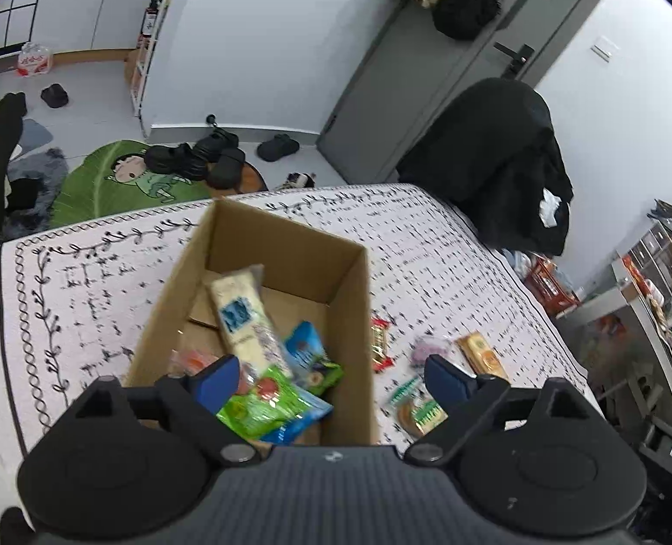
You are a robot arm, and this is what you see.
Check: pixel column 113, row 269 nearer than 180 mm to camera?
nope
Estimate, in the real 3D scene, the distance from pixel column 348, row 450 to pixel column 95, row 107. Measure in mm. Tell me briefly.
The 3D distance between pixel column 348, row 450 and pixel column 95, row 107 comes to 1736 mm.
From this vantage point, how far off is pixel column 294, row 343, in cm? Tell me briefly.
The z-distance from the camera to pixel column 294, row 343 is 28.2 cm.
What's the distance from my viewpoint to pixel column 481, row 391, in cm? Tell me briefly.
In this image, the depth of pixel column 481, row 391 is roughly 8.5 cm.
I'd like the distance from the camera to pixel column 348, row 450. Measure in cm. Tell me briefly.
The z-distance from the camera to pixel column 348, row 450 is 6.0 cm.
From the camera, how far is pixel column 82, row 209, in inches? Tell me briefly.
Pixel column 82, row 209 has a depth from the camera of 29.3 in.
